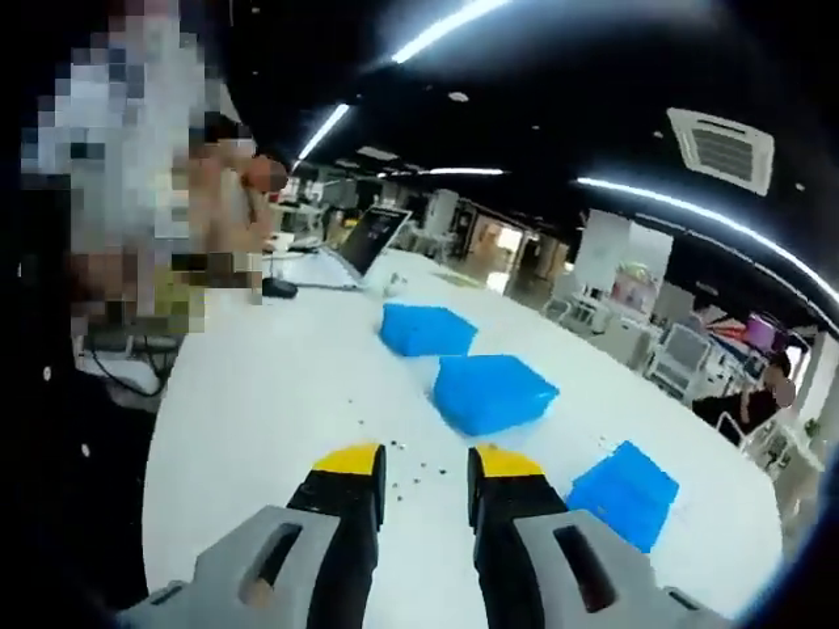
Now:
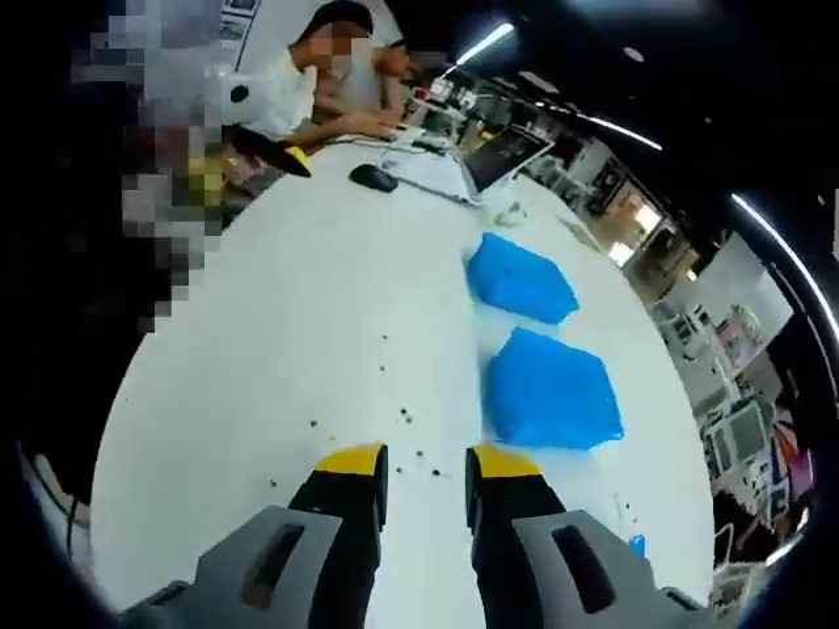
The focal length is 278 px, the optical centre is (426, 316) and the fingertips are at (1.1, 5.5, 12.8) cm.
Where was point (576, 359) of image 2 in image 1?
[496, 362]
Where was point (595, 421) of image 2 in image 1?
[533, 394]
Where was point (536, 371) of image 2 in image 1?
[470, 380]
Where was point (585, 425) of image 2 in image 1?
[526, 400]
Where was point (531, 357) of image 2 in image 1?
[461, 372]
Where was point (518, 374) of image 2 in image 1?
[458, 387]
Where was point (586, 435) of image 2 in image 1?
[532, 406]
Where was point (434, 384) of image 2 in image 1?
[400, 418]
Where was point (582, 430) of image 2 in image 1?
[526, 404]
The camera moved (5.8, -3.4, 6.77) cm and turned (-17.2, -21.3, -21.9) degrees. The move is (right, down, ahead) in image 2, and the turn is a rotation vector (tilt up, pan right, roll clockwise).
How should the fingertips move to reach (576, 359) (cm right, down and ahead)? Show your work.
Match in image 1: (496, 362)
Lens distortion: too large to triangulate
Depth ≈ 30.5 cm
Right of the camera ≈ 18.5 cm
Down from the camera ≈ 5.3 cm
Offset = (right, down, depth) - fingertips = (18.5, 5.3, 30.5) - (1.1, 5.5, 12.8) = (17.4, -0.2, 17.7) cm
Between the fingers? no
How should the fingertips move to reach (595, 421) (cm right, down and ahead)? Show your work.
Match in image 1: (533, 394)
Lens distortion: too large to triangulate
Depth ≈ 24.7 cm
Right of the camera ≈ 18.5 cm
Down from the camera ≈ 11.5 cm
Offset = (right, down, depth) - fingertips = (18.5, 11.5, 24.7) - (1.1, 5.5, 12.8) = (17.4, 6.0, 11.9) cm
Between the fingers? no
